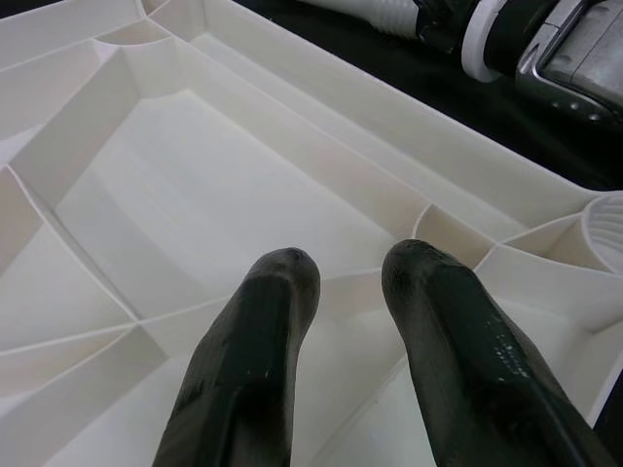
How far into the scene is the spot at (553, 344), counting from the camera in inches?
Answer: 5.8 inches
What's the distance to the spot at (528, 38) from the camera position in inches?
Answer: 8.0 inches
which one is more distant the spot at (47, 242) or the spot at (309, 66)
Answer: The spot at (309, 66)
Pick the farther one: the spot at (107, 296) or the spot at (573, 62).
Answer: The spot at (573, 62)
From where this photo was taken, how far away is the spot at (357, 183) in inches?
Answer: 7.0 inches
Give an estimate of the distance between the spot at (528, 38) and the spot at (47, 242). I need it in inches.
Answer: 9.9 inches
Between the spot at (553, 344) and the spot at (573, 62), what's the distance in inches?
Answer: 5.3 inches
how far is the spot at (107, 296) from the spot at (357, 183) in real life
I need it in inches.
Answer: 4.5 inches
